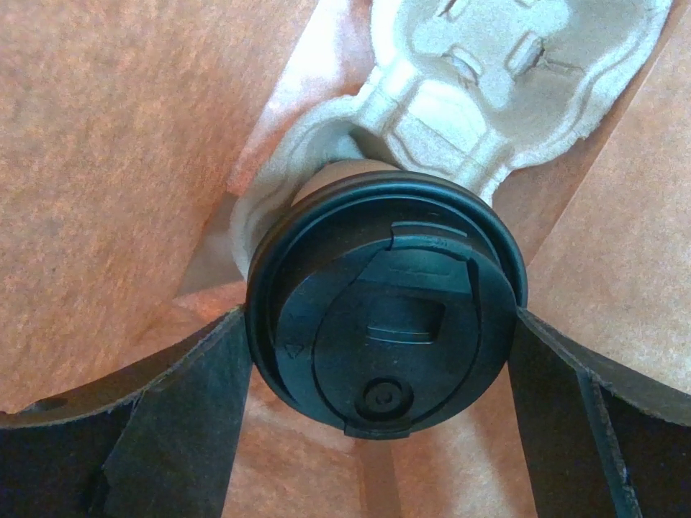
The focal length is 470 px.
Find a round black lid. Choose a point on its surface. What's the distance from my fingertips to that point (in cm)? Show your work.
Where the fingertips would meet: pixel (382, 323), depth: about 14.9 cm
Round black lid: pixel (386, 285), depth: about 11.9 cm
Forward = object depth - fingertip depth = 11.9 - 14.9 = -3.0 cm
Right of the fingertips: about 0.1 cm
Down from the fingertips: about -1.3 cm
Straight-line distance = sqrt(forward^2 + right^2 + down^2) = sqrt((-3.0)^2 + 0.1^2 + (-1.3)^2) = 3.3 cm
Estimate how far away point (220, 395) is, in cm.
11.5
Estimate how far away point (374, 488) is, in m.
0.28
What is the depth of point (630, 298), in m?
0.22
